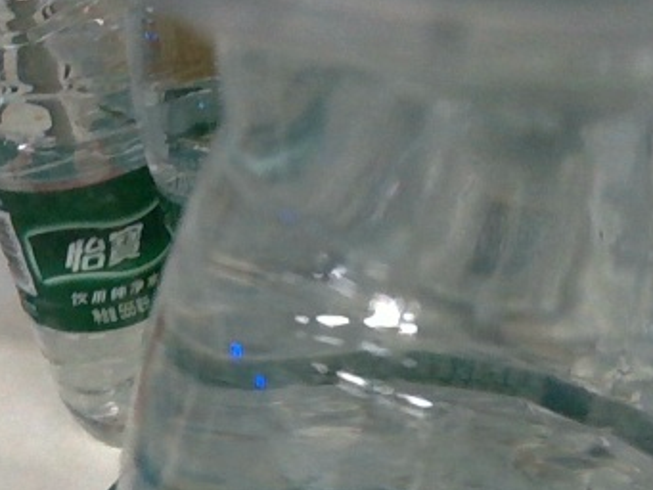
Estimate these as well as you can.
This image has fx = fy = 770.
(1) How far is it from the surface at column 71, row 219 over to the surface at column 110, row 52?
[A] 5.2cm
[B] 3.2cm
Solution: A
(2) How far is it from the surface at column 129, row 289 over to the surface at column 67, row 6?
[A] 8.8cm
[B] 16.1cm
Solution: A
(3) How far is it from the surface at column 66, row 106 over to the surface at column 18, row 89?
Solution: 1.3cm.
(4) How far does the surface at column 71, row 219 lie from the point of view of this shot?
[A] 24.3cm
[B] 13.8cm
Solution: A
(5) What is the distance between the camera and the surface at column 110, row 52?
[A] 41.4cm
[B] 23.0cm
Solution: B
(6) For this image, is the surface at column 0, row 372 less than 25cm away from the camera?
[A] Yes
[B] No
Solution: B
